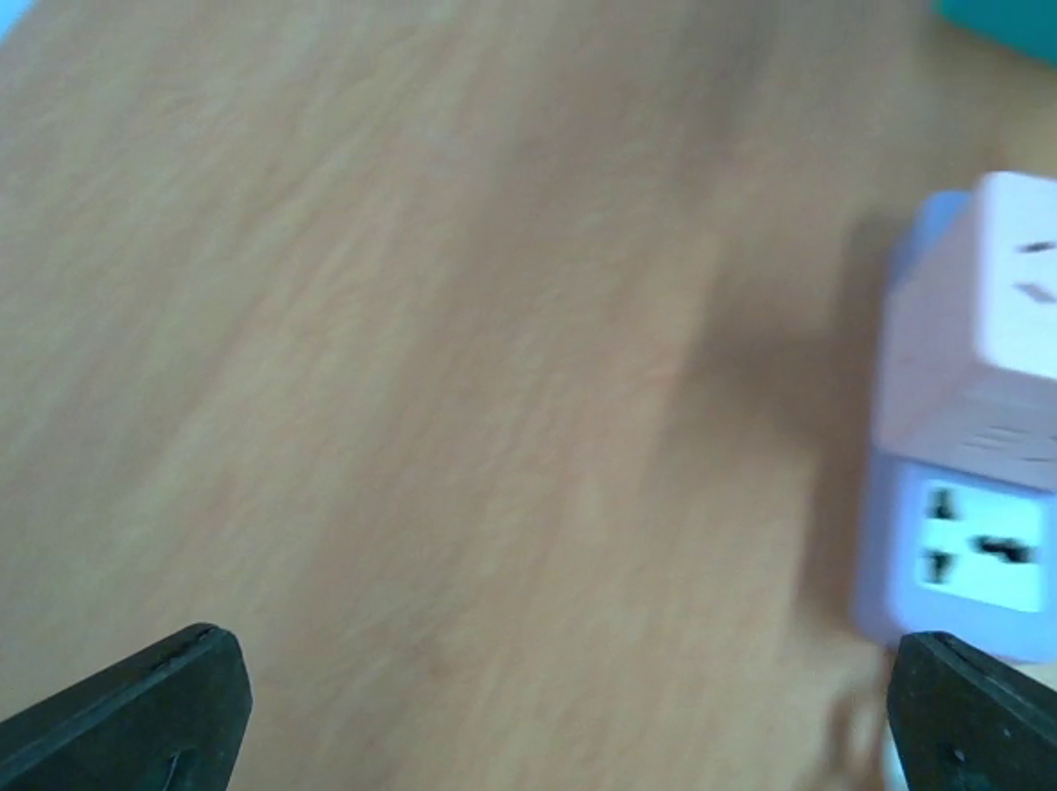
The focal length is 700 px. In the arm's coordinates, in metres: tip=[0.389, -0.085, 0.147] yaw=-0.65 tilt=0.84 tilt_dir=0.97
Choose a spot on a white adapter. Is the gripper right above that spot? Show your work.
White adapter: pixel (1011, 328)
Going straight down, the gripper lands at: (594, 692)
Error right in the image ≈ 0.098 m
Error up in the image ≈ 0.079 m
Image right, in the arm's axes = (cos(yaw), sin(yaw)) = (cos(-0.65), sin(-0.65)) = (0.796, -0.605)
Image up, in the arm's axes = (-sin(yaw), cos(yaw)) = (0.605, 0.796)
Move = error right × image right + error up × image up = 0.098 × (0.796, -0.605) + 0.079 × (0.605, 0.796) = (0.126, 0.004) m
New position = tip + move = (0.389, -0.085) + (0.126, 0.004) = (0.515, -0.081) m
Distance to move = √(0.126² + 0.004²) = 0.126 m
Lined up (within 0.02 m)? 0.126 ≥ 0.02, so no
